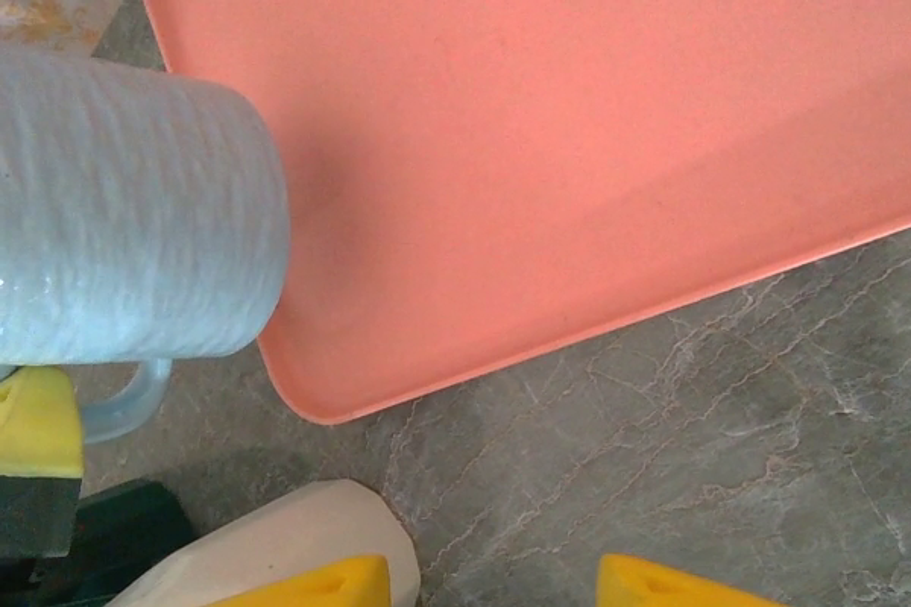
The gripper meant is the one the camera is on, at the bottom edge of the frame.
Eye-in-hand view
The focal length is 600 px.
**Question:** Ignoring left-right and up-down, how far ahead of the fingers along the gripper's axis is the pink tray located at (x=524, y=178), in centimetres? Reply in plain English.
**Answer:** In the gripper's forward direction, the gap from the tips to the pink tray located at (x=524, y=178) measures 15 centimetres.

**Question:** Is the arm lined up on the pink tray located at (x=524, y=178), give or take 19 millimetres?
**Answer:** no

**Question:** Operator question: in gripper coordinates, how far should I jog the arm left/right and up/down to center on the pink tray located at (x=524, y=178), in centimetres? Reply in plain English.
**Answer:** Aligning the claw with the pink tray located at (x=524, y=178) in the gripper's frame takes 1 centimetre right and 4 centimetres up.

